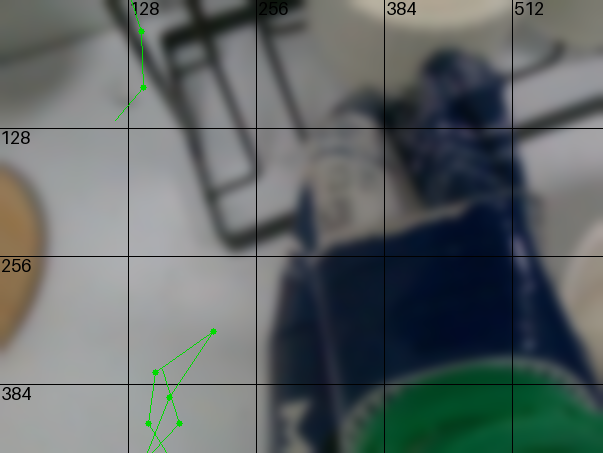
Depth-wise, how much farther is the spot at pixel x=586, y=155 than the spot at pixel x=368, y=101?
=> roughly 0.230 meters
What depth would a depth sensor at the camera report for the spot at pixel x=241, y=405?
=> roughly 0.290 meters
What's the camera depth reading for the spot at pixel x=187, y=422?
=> roughly 0.291 meters
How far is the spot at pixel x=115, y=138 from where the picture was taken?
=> roughly 0.359 meters
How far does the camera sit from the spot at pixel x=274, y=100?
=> roughly 0.350 meters
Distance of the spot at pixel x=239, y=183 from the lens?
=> roughly 0.328 meters
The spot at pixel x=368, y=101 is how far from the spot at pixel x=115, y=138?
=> roughly 0.296 meters
